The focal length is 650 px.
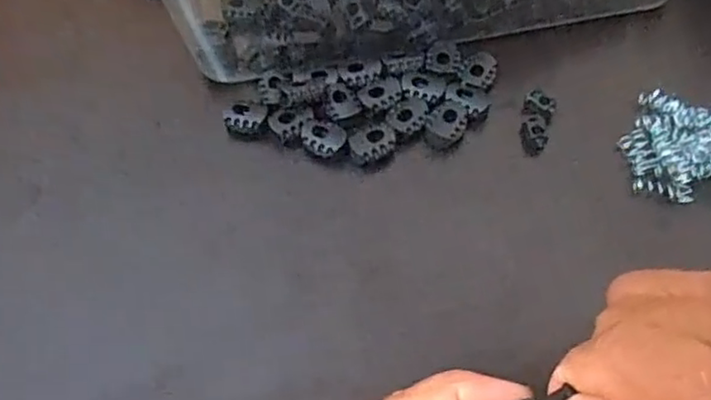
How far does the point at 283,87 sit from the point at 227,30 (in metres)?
0.05

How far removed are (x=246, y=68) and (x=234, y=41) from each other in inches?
0.77

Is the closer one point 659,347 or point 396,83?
point 659,347

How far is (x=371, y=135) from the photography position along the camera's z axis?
295 millimetres

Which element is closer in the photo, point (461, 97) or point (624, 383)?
point (624, 383)

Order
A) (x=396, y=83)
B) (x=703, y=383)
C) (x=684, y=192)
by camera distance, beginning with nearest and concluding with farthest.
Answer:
(x=703, y=383), (x=684, y=192), (x=396, y=83)

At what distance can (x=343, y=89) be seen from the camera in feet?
1.02

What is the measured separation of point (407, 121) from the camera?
30.1 centimetres

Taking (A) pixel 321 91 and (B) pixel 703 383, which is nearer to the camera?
(B) pixel 703 383

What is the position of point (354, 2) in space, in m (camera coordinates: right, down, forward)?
(-0.001, -0.096, 0.315)

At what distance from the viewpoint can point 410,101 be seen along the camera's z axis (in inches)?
12.13

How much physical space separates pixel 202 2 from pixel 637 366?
284 millimetres

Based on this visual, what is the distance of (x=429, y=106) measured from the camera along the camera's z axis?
306 millimetres

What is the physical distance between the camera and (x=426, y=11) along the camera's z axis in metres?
0.31

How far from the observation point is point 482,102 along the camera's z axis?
30.9cm

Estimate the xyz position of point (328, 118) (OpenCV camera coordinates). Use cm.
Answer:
(-1.3, -3.8, 30.3)

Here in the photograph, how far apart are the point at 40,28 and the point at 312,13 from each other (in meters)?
0.15

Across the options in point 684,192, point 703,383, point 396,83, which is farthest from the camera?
point 396,83

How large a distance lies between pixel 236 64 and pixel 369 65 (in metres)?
0.07

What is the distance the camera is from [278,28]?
0.32m

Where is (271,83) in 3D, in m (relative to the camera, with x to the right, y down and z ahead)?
(-0.041, -0.056, 0.313)

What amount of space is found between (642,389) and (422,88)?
0.19m

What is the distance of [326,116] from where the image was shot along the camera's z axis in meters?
0.30
